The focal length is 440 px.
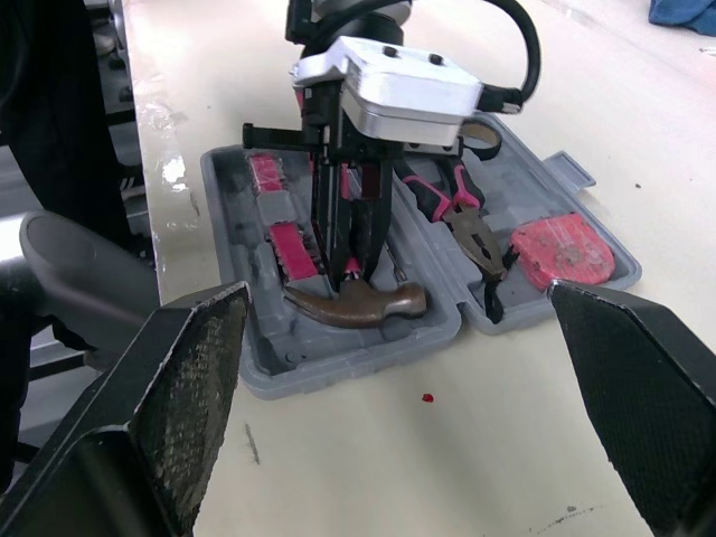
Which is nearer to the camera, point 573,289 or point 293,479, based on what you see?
point 573,289

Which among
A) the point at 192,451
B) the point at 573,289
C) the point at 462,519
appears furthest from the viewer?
the point at 462,519

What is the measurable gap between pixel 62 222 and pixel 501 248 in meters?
0.346

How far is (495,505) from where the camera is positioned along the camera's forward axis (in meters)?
0.195

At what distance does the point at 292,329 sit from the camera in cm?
23.5

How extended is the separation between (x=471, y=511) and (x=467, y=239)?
0.478 feet

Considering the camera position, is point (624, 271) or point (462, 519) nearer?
point (462, 519)

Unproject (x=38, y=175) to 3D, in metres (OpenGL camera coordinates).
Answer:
(-0.629, 0.189, -0.843)

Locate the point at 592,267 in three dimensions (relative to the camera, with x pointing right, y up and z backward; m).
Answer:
(0.136, 0.002, -0.252)

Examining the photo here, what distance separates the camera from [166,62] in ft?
1.456

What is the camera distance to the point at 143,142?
355 mm

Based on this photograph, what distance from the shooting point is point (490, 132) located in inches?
13.24

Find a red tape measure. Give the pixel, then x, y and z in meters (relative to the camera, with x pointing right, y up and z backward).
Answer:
(564,253), at (0.122, 0.011, -0.258)

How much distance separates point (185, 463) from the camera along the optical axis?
6.6cm

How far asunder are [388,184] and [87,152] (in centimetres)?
86.8

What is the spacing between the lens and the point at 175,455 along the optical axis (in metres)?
0.063

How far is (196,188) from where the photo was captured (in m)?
0.320

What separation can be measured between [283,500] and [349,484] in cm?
3.0
